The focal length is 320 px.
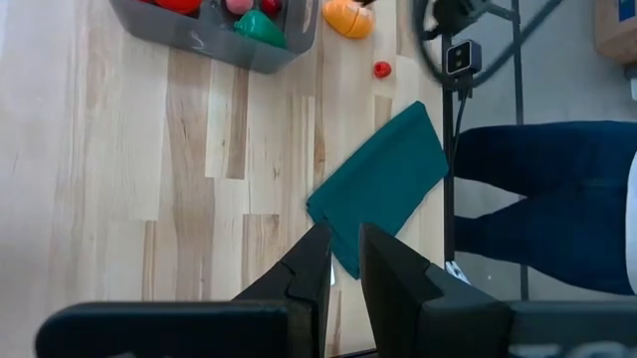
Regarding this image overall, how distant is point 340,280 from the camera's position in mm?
420

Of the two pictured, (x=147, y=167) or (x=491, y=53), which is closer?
(x=147, y=167)

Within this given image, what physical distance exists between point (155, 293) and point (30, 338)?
10.2 cm

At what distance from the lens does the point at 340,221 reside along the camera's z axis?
41.5 centimetres

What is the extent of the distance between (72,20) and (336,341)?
1.509ft

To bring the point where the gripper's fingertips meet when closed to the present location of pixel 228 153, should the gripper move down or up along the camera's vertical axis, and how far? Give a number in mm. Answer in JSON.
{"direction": "up", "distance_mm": 52}

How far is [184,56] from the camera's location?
355 mm

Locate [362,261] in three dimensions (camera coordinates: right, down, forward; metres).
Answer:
(0.013, 0.024, 0.098)

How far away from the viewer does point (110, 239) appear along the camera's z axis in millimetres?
314

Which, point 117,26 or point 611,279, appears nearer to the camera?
point 117,26

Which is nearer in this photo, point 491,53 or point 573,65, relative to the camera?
point 491,53

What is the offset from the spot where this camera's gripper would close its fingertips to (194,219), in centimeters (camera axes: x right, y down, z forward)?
(-14.7, 2.1, 23.9)

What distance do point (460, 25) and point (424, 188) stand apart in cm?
25.6

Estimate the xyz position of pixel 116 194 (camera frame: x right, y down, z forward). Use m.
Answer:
(-0.203, 0.012, 0.318)

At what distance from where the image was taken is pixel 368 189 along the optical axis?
43.8 centimetres

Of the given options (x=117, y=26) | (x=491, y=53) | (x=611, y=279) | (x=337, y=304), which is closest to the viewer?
(x=117, y=26)

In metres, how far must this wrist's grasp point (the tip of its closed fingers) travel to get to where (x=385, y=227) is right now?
0.35

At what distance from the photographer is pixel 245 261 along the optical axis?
0.37 metres

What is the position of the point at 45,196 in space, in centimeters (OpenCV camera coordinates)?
(-25.4, 1.3, 29.4)

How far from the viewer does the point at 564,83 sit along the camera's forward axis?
2.31m

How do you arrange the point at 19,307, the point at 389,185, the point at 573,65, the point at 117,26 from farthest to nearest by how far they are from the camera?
the point at 573,65, the point at 389,185, the point at 117,26, the point at 19,307

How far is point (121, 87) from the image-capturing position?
0.33 meters

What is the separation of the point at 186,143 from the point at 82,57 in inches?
4.94

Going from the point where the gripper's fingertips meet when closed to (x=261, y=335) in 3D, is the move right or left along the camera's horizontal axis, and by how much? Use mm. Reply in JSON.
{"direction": "left", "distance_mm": 17}

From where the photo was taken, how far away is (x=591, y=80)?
8.073ft

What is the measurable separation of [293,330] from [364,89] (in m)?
0.45
